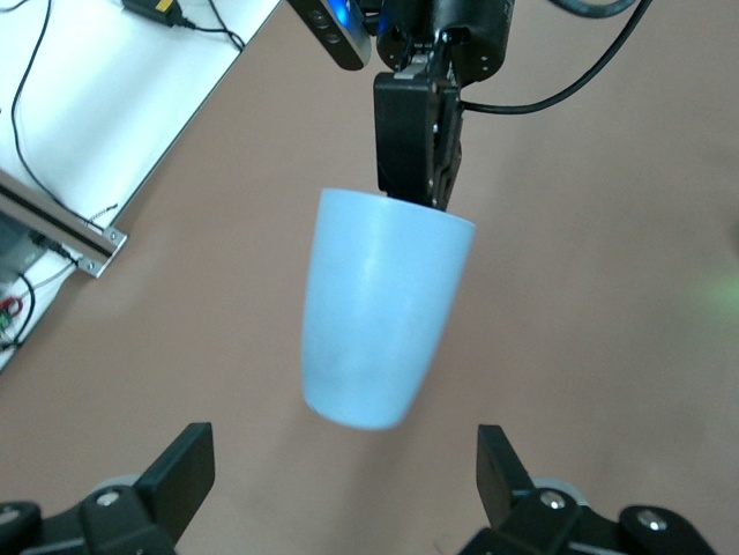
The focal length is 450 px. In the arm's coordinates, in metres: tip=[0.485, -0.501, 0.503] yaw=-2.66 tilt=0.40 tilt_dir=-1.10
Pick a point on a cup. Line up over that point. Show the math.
Cup: at (385, 306)
Spot straight below the gripper: (367, 433)
Gap right in the image: about 0.018 m
Gap up in the image: about 0.069 m
Image right, in the arm's axes = (cos(yaw), sin(yaw)) = (cos(-2.66), sin(-2.66)) = (-0.886, -0.463)
Image up, in the arm's axes = (-sin(yaw), cos(yaw)) = (0.463, -0.886)
Move = gap right * image right + gap up * image up = 0.018 * (-0.886, -0.463) + 0.069 * (0.463, -0.886) = (0.016, -0.069) m
New position = tip + move = (0.485, -0.501) + (0.016, -0.069) = (0.501, -0.570) m
Length of the move = sqrt(0.016^2 + (-0.069)^2) = 0.071 m
Lined up already (within 0.02 m)? 0.071 >= 0.02, so no
